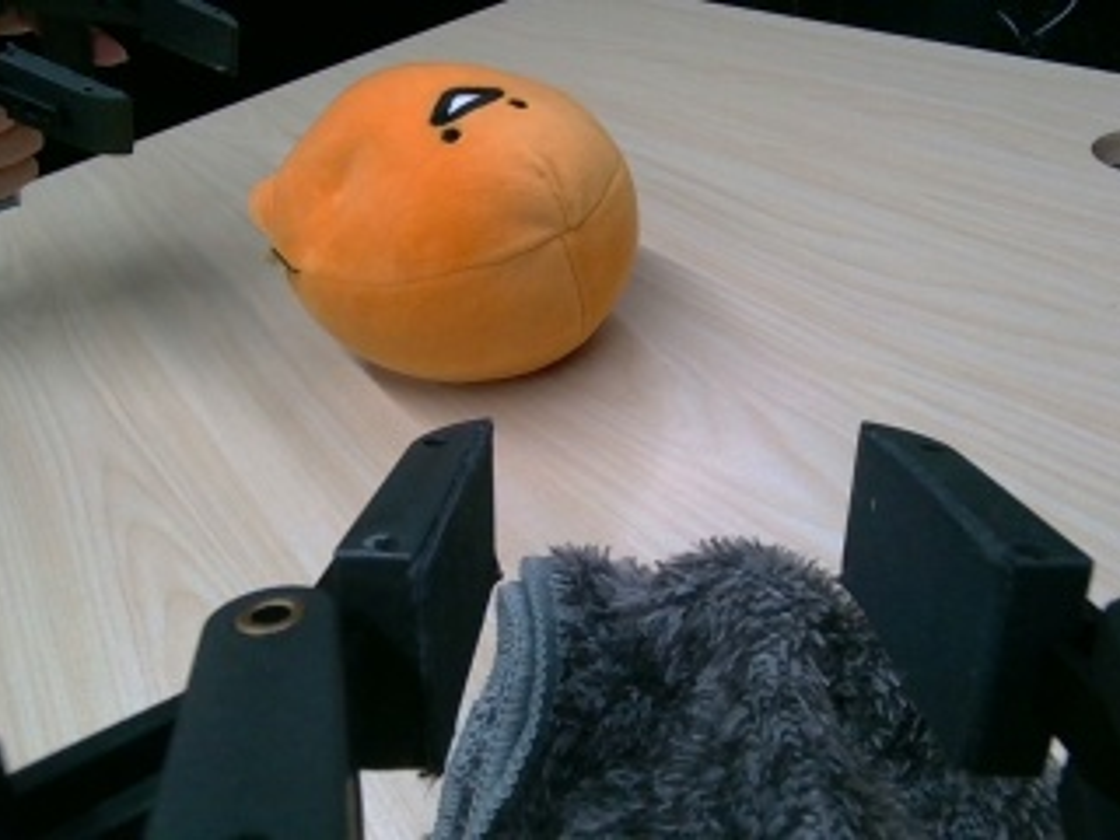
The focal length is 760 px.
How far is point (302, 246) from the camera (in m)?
0.26
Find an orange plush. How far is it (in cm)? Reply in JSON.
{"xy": [446, 208], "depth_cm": 23.4}
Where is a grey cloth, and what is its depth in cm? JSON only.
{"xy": [694, 708], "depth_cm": 13.0}
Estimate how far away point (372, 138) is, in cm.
24.5
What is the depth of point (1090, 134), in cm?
38.0
